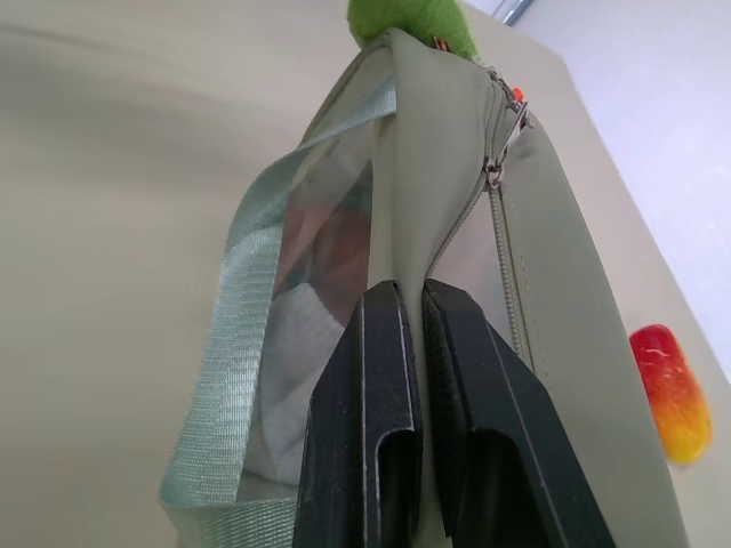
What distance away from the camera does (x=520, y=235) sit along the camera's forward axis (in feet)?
0.39

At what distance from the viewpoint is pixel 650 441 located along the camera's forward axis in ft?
0.31

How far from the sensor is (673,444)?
382 millimetres

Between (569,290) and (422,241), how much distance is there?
44mm

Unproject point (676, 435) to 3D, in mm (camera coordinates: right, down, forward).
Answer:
(270, 140, 379)

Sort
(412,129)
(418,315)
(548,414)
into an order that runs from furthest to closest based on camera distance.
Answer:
1. (412,129)
2. (418,315)
3. (548,414)

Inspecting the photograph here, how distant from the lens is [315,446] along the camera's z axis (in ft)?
0.19

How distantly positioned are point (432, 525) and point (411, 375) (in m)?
0.02

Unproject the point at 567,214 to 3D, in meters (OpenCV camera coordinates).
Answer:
(0.059, -0.016, 0.127)

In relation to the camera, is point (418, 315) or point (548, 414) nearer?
point (548, 414)

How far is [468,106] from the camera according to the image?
0.431 feet

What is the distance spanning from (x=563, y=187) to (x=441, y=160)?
4.3 cm

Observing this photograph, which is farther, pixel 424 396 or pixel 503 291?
pixel 503 291

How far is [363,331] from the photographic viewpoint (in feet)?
0.23

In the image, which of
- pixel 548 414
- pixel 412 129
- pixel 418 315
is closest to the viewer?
pixel 548 414

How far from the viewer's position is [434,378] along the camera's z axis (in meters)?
0.07

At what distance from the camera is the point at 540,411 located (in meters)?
0.06

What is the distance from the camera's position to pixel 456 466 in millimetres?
63

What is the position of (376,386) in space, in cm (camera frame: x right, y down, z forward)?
(0.2, 1.6, 6.2)

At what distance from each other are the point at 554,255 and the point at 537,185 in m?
0.02

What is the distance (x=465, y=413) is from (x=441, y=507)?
1.8 centimetres

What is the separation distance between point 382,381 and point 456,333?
16 mm

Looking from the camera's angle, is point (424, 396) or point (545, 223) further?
point (545, 223)
